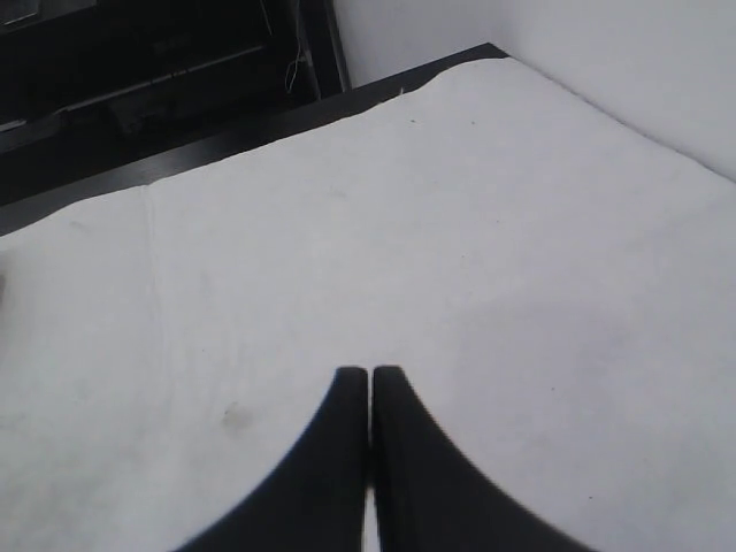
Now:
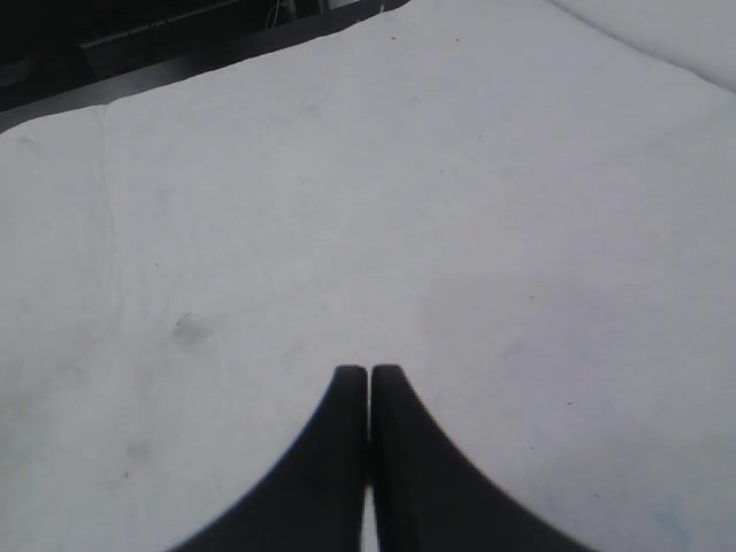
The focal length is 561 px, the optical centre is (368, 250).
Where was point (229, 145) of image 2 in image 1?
[264, 228]
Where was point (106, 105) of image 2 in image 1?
[147, 185]
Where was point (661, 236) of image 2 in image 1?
[671, 328]
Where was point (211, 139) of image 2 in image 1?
[247, 222]
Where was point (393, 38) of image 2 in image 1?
[413, 120]
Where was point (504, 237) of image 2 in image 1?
[524, 326]
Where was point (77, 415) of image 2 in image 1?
[136, 502]
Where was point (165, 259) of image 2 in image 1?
[209, 344]
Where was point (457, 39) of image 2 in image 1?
[473, 122]
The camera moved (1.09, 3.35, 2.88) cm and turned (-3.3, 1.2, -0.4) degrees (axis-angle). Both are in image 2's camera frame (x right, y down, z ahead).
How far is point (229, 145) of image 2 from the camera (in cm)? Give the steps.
Match in image 1: (264, 228)
Lens distortion: small
Corrected for the turn = (264, 228) rotated by (3.3, -1.2, 0.4) degrees = (252, 195)
Shift in y = 195 - 145 = 50 px
Pixels from centre = 195 - 250 = -55 px
Depth = (focal length * move down - pixels from centre * move ahead) / shift = (561 * 3.35 - (-55) * 2.88) / 50 = (1879.35 - (-158.4)) / 50 = 2037.75 / 50 = 40.8 cm
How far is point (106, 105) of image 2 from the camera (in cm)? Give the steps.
Match in image 1: (147, 185)
Lens distortion: small
Corrected for the turn = (147, 185) rotated by (3.3, -1.2, 0.4) degrees = (132, 150)
Shift in y = 150 - 105 = 45 px
Pixels from centre = 150 - 250 = -100 px
Depth = (focal length * move down - pixels from centre * move ahead) / shift = (561 * 3.35 - (-100) * 2.88) / 45 = (1879.35 - (-288)) / 45 = 2167.35 / 45 = 48.2 cm
